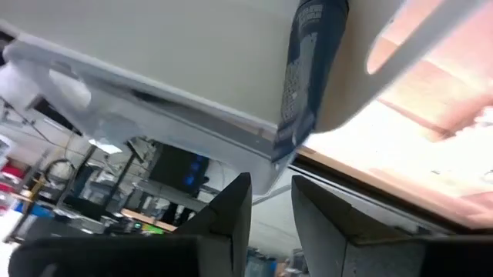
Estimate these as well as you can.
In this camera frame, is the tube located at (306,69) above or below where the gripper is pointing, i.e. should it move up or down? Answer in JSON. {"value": "up"}
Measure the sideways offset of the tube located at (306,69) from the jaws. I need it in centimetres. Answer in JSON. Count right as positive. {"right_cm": 1.6}
